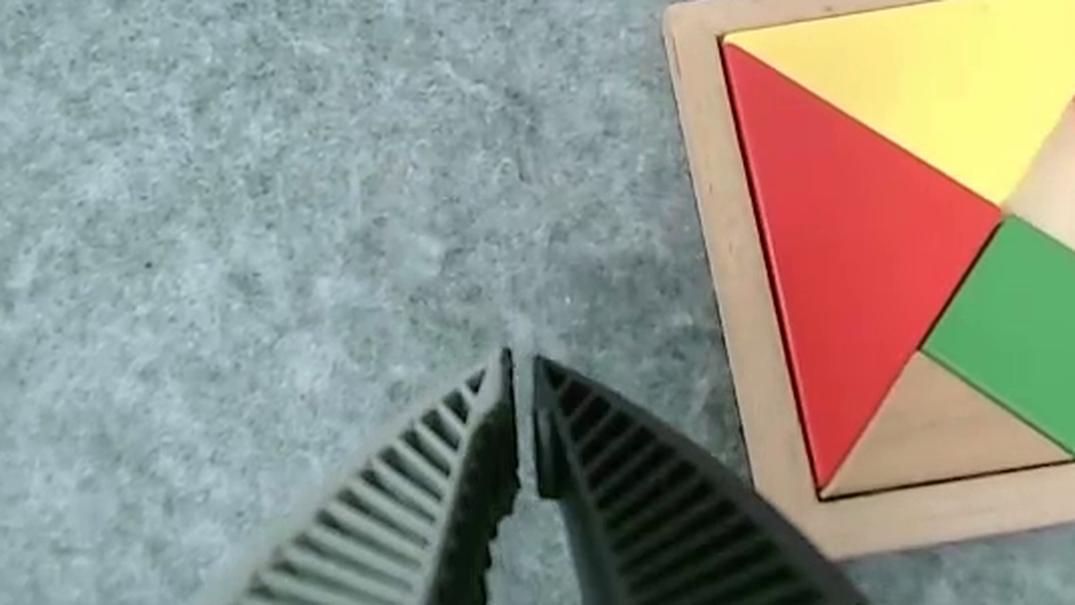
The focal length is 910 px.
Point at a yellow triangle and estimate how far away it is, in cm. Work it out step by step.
Position in the image: (965, 81)
Edge pixels: (938, 2), (966, 185)
Apparent size = sqrt((966 - 938)**2 + (185 - 2)**2) = 185 px
Physical size ~ 3.9 cm
Distance from the camera = focal length * physical size / apparent size = 910 * 3.9 / 185 = 19.2 cm
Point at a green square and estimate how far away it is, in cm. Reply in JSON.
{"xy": [1041, 328], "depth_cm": 17.2}
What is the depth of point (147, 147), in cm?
18.4
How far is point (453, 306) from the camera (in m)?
0.18
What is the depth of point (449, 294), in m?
0.18
